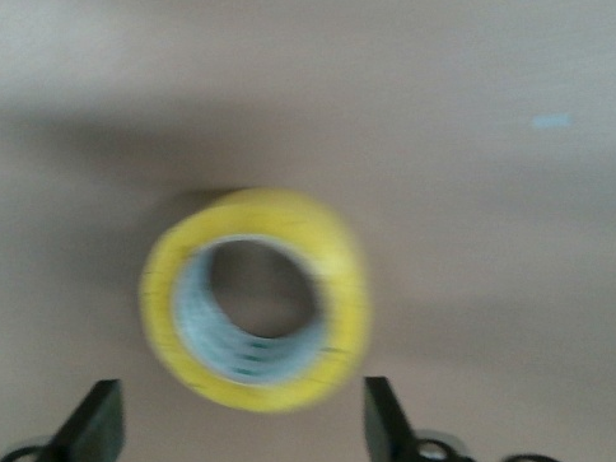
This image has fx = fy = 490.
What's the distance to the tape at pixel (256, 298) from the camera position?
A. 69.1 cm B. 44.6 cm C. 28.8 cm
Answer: C.
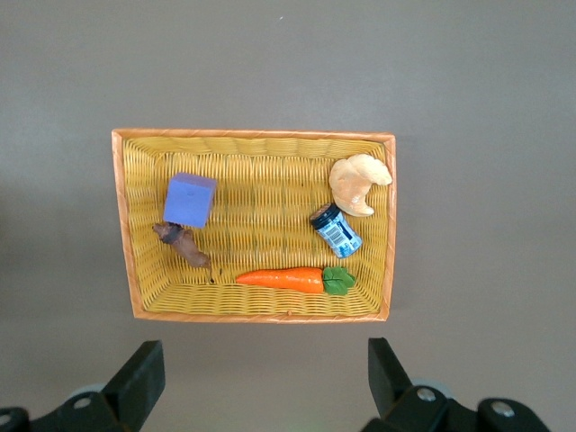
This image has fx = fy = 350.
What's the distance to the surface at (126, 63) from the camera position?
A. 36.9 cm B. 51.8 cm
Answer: B.
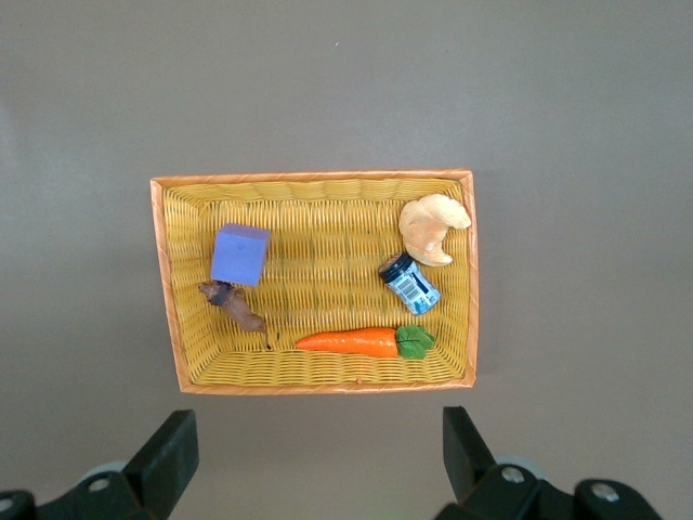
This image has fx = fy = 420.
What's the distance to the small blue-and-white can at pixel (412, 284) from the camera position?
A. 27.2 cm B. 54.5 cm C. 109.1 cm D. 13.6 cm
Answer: B.
